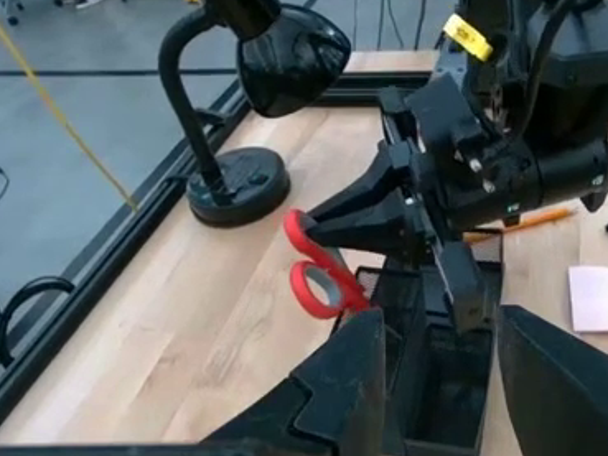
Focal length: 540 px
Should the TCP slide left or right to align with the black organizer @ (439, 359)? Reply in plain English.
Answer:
Horizontally, the black organizer is offset from the gripper to the right.
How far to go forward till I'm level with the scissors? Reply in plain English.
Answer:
Moving straight along its axis, the tool tip reaches the level of the scissors after 21.9 centimetres.
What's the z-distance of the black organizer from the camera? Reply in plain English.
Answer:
Along the camera's viewing axis, the black organizer is 45.2 centimetres out.
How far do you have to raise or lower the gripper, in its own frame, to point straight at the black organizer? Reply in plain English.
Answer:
From the hand camera's perspective, the black organizer is offset from the gripper centerline by 20.1 centimetres down.
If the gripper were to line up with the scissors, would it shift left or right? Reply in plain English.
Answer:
With respect to the fingers, the scissors are located on the left.
